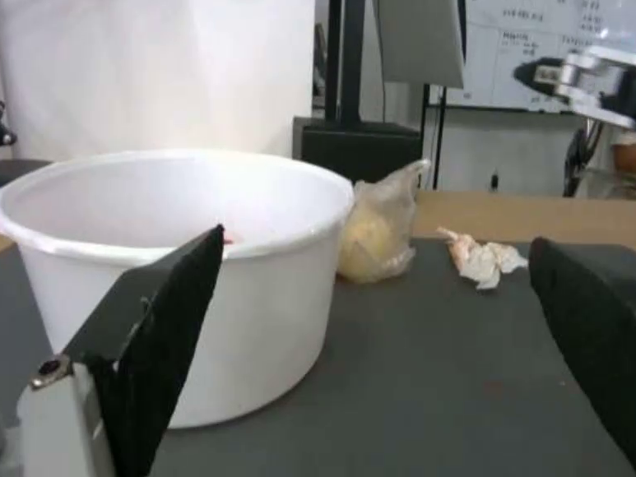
The estimated depth of the point at 313,415 from the camera is twenty-four centimetres.
The point at 626,20 sits two hundred sixty-eight centimetres from the camera.
Along the camera's viewing axis, the point at 558,164 is three hundred fourteen centimetres out.
Of the point at 457,98 and the point at 564,315, the one in front from the camera's view is the point at 564,315.
Depth comparison of the point at 328,378 and the point at 450,54: the farther is the point at 450,54.
As the crow flies, the point at 564,315 to the point at 328,378 is nineteen centimetres.
